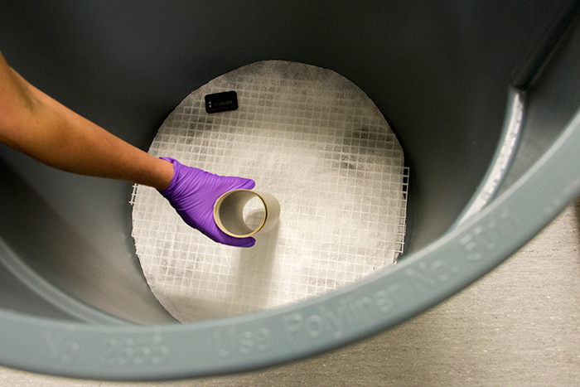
camera-to-purple nitrile glove at 203,199 distance:
69 centimetres
the white blotter paper at 283,162 camera range:
75 centimetres
the spot at 168,188 camera range:
69 centimetres
depth reading for the spot at 190,261:
72 centimetres
